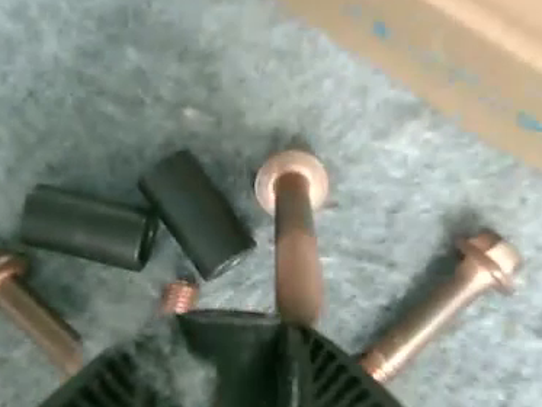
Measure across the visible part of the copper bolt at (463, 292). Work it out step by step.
True size ≈ 4.8 cm
Opposite edges: (390, 378), (506, 242)
Apparent size = sqrt((506 - 390)^2 + (378 - 242)^2) = 179 px
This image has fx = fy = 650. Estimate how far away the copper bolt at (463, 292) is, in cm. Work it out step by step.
Distance from the camera = focal length * true size / apparent size = 650 * 4.8 / 179 = 17.4 cm
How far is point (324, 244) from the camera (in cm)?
18.7
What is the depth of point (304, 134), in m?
0.191
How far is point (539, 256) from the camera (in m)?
0.186
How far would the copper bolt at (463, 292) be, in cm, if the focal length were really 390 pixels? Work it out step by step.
Distance from the camera = focal length * true size / apparent size = 390 * 4.8 / 179 = 10.5 cm
